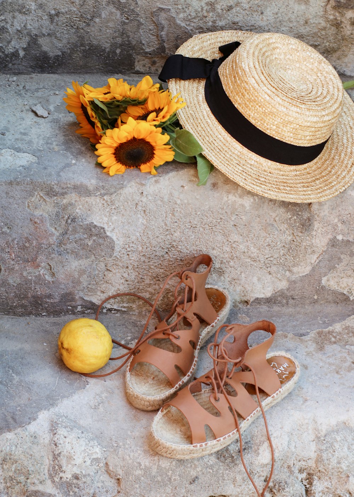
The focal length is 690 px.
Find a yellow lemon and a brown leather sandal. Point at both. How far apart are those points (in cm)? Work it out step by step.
Yellow lemon: at (84, 345), depth ≈ 95.2 cm
Brown leather sandal: at (225, 396), depth ≈ 92.1 cm
Difference across the image ≈ 20.1 cm
Depth difference = 95.2 - 92.1 = 3.1 cm
Distance = sqrt(difference across the image^2 + depth difference^2) = sqrt(20.1^2 + 3.1^2) = 20.3 cm
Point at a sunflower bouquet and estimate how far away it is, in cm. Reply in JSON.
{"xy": [135, 127], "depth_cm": 97.8}
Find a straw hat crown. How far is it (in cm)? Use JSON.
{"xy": [284, 88], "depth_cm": 101.8}
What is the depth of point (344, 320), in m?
1.14
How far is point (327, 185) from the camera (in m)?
1.06
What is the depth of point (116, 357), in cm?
102.1
